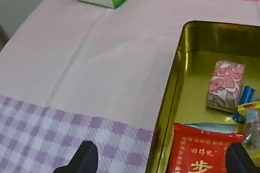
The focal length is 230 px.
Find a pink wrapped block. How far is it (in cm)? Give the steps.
Position in the image: (225, 80)
Endpoints: (209, 82), (242, 89)
Span in the image = sqrt((242 - 209)^2 + (89 - 82)^2) = 34 px
True span: about 3.4 cm
Distance from the camera = focal length * true span / span in the image = 230 * 3.4 / 34 = 23.0 cm
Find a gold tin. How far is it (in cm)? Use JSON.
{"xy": [190, 63], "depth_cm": 26.9}
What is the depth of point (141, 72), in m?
0.270
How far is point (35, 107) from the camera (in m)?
0.256
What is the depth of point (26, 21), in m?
0.383
